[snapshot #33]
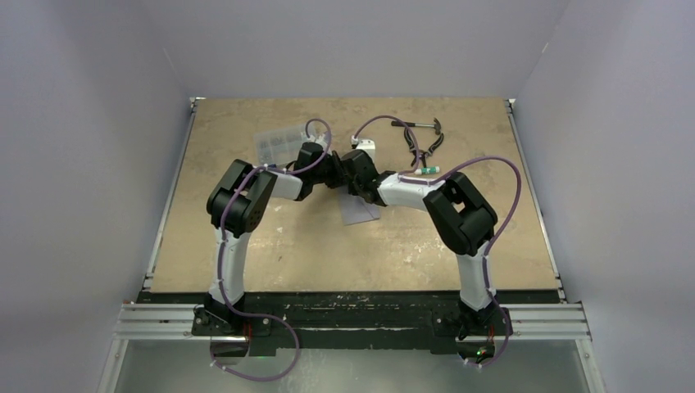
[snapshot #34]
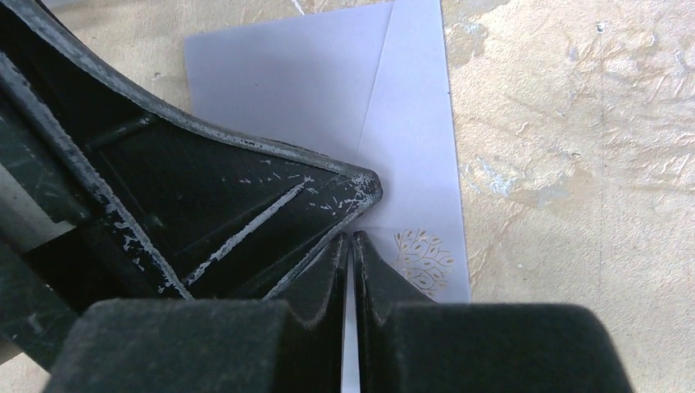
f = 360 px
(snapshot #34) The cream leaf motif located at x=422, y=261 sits 1.2 inches from the gripper's fingertips.
